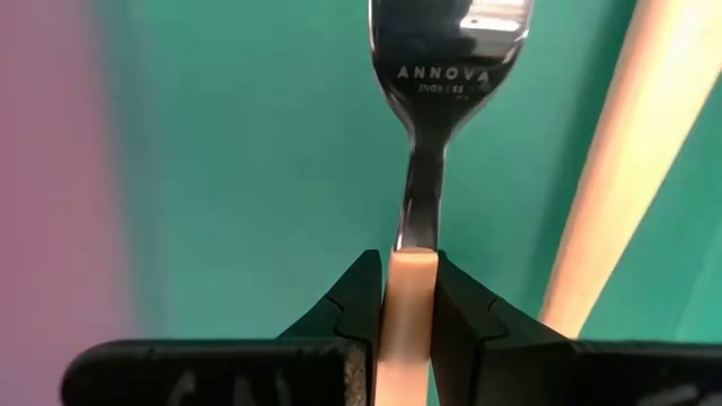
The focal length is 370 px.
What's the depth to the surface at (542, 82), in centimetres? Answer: About 9.6 centimetres.
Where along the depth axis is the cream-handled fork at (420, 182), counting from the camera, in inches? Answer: It's roughly 3.5 inches from the lens.
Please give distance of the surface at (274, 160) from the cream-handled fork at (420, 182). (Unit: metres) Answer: The distance is about 0.045 metres.
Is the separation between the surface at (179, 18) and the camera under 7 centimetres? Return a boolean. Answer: false
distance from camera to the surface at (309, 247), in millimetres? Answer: 114 millimetres.
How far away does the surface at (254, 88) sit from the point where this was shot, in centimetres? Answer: About 10.3 centimetres from the camera.
